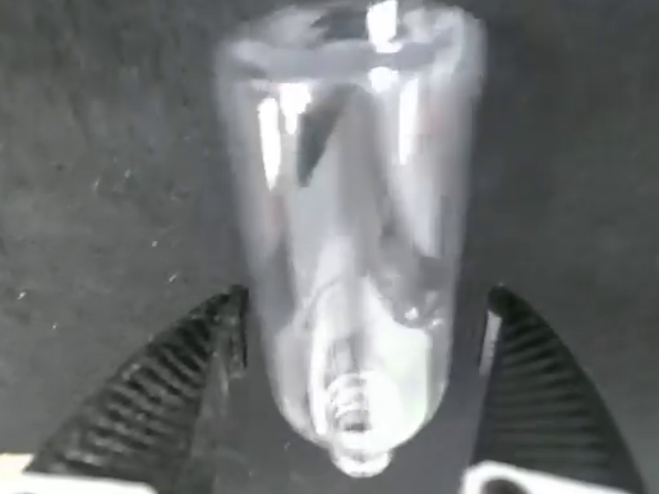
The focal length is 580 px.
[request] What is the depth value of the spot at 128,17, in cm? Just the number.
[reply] 11.9
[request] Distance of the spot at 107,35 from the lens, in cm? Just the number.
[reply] 12.2
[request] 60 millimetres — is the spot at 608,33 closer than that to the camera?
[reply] No
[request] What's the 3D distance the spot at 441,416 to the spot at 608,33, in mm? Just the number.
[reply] 120
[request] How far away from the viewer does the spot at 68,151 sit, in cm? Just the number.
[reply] 14.0
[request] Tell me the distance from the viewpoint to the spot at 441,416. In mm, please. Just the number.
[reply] 186
